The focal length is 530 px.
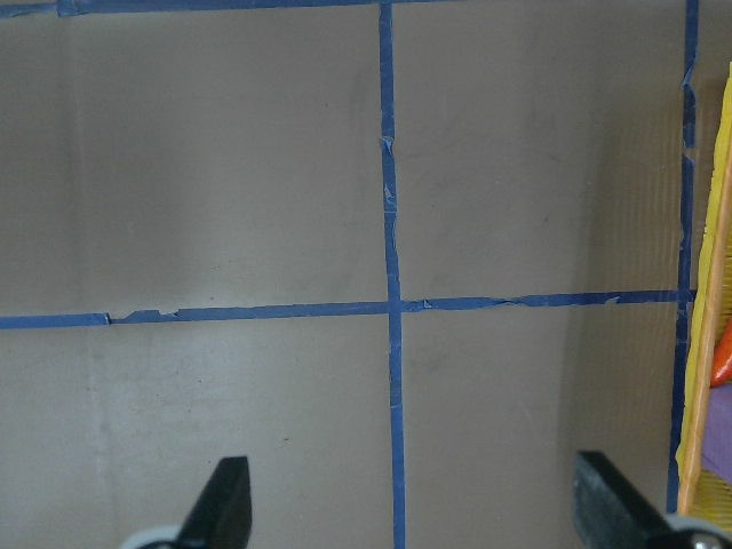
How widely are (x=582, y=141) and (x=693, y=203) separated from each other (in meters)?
0.10

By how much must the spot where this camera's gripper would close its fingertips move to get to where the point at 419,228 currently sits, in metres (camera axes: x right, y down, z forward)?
(0.026, -0.094, 0.262)

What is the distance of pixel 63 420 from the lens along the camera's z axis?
436mm

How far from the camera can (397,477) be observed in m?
0.45

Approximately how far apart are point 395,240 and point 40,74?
0.30m

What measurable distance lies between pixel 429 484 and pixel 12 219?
1.318 ft

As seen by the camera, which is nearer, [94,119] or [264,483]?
[94,119]

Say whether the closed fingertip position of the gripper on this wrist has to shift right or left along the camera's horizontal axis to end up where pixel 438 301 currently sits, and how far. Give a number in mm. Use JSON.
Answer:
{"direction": "right", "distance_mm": 43}

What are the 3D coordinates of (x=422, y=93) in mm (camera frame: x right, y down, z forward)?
(38, -137, 408)

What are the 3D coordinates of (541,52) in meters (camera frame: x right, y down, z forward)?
(0.129, -0.168, 0.405)

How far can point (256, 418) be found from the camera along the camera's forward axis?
0.44m

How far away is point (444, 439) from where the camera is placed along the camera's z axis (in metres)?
0.45

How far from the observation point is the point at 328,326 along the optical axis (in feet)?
1.41

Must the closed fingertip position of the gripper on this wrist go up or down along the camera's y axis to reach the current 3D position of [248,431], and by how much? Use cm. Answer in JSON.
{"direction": "down", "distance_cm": 7.4}

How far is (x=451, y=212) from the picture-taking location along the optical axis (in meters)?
0.42

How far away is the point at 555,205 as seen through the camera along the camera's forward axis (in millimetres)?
421

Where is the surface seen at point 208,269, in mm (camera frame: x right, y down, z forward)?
(-131, -1, 423)

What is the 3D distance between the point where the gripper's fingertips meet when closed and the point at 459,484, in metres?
0.32

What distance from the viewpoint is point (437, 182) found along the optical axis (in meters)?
0.42

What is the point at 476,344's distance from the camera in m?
0.43

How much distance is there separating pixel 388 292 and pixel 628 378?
21.4 cm

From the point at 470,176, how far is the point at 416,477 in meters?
0.26

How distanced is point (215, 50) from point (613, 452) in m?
0.46

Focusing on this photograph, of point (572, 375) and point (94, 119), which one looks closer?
point (94, 119)

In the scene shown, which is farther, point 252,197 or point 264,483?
point 264,483
